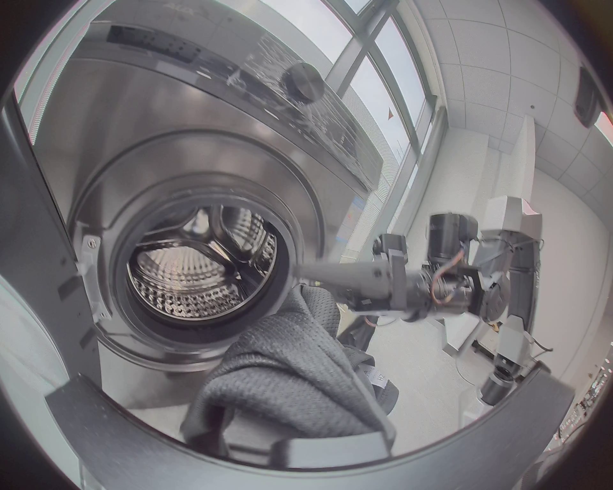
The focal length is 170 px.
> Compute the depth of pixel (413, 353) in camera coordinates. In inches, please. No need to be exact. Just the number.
42
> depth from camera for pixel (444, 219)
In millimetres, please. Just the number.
154
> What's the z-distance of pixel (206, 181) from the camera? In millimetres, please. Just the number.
171
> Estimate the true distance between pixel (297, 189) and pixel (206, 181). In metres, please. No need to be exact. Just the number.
0.14
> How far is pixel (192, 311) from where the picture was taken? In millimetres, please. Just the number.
330
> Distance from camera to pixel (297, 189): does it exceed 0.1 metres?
yep
